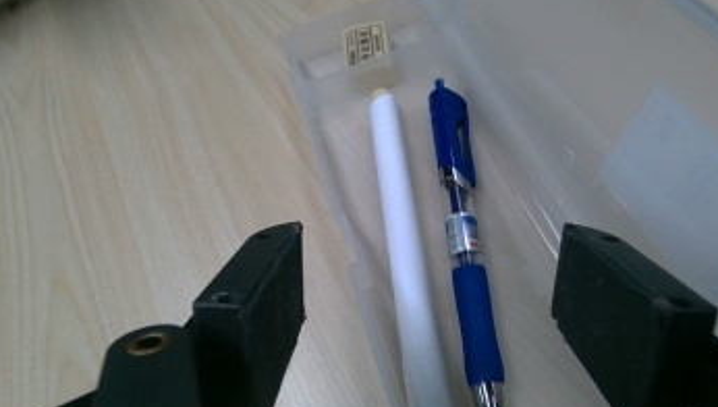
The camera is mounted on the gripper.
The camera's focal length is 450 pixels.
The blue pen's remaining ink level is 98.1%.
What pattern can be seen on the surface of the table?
Light wood grain
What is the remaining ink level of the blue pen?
98.1%
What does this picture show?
A black two-fingered gripper is over a clear plastic box holding a blue pen and a white stick-like object, on a wooden-looking table.
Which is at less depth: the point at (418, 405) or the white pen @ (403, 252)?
the point at (418, 405)
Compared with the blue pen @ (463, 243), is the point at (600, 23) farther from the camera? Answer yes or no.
no
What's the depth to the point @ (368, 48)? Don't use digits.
twenty-two centimetres
